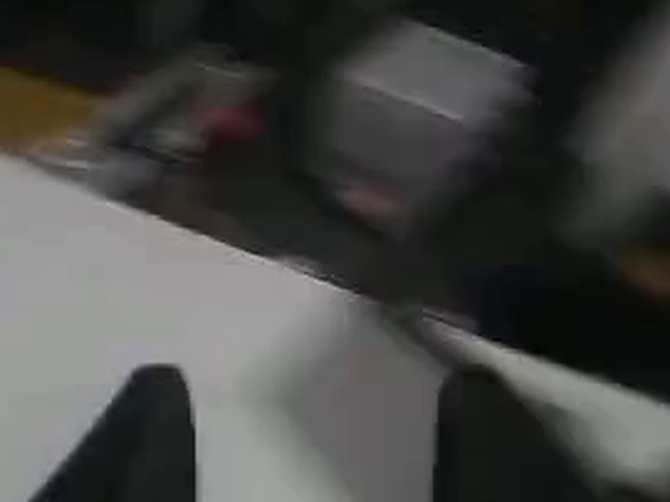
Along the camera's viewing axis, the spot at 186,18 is 2.75 meters out.
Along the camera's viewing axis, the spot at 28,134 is 2.01 meters out.
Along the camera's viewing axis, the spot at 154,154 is 1.89 meters out.
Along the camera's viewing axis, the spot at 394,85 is 2.32 meters out.
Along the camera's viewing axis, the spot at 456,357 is 0.75 meters out.
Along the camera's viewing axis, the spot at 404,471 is 0.66 meters out.
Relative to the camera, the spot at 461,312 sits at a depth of 1.72 meters.
